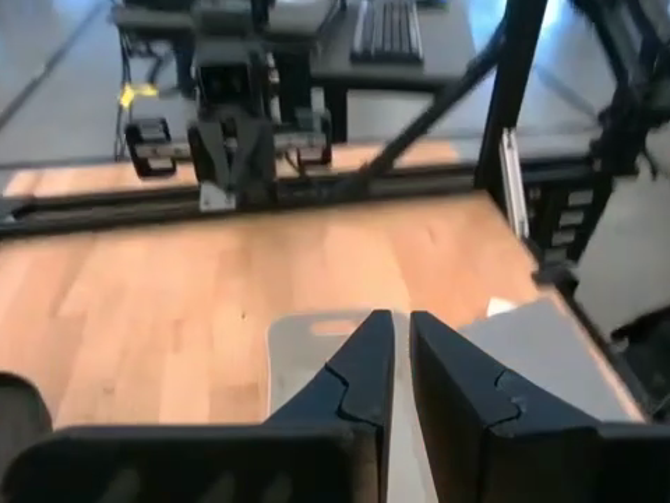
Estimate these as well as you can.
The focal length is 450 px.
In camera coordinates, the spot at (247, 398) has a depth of 17.7 inches.
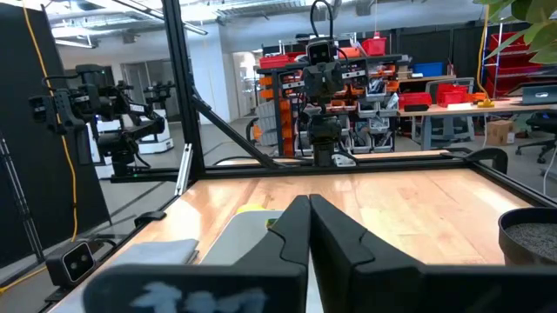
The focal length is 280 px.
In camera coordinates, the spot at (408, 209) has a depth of 20.2 inches.
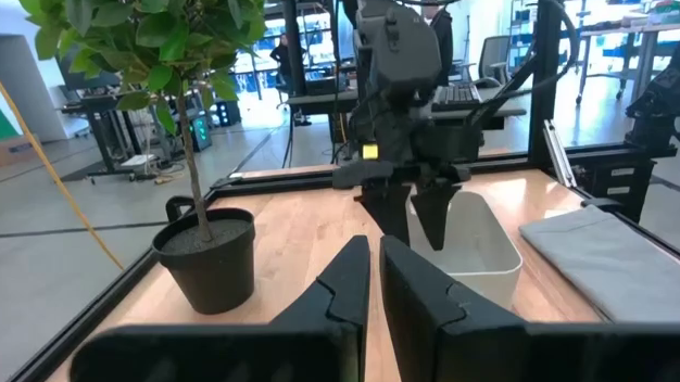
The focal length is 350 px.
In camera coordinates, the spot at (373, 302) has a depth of 16.5 inches.
